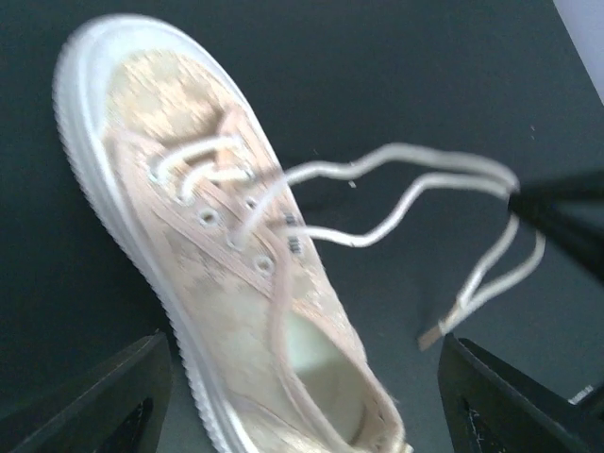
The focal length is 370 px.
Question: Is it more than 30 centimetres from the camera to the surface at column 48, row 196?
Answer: No.

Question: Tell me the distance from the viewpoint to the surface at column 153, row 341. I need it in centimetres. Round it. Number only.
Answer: 9

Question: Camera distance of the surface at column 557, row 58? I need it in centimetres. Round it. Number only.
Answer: 52

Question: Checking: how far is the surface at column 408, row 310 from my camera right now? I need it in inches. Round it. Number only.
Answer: 11

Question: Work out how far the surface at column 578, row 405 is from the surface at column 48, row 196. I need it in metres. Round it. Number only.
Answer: 0.44

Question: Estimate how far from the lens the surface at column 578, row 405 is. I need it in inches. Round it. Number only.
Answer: 13

